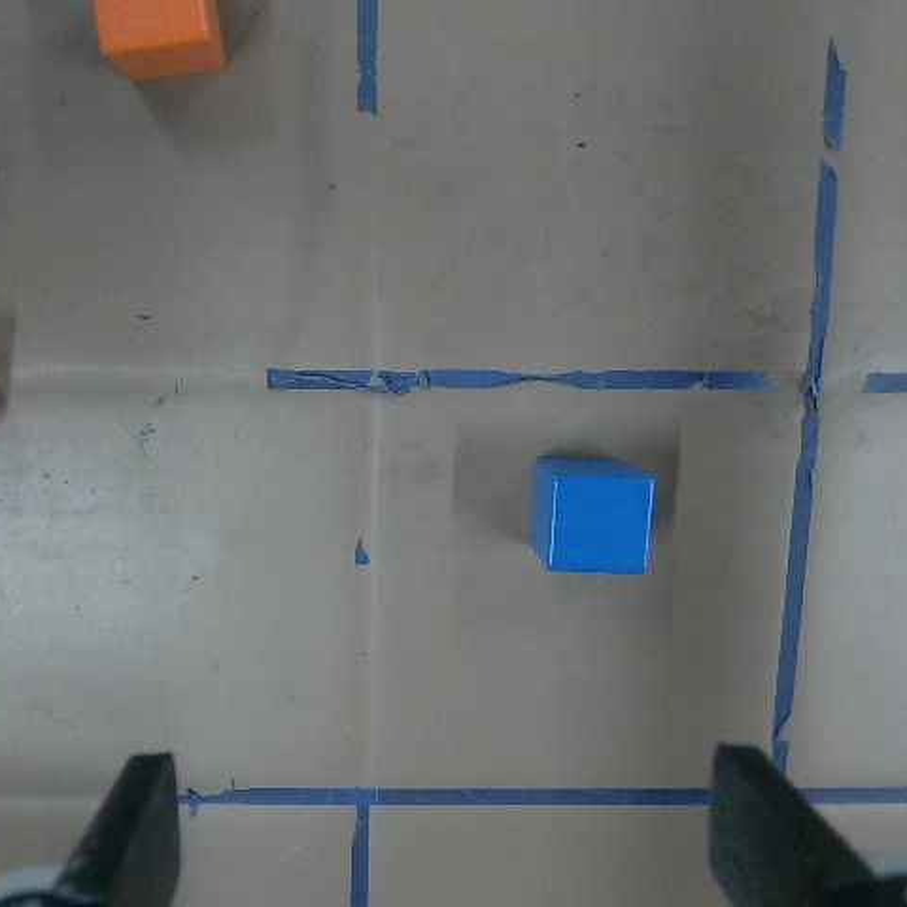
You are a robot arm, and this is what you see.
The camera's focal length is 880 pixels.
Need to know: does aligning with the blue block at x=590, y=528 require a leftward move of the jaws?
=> No
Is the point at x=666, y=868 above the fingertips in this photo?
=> No
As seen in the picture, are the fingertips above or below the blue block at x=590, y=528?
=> Below
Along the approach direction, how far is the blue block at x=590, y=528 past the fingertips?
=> 264 mm
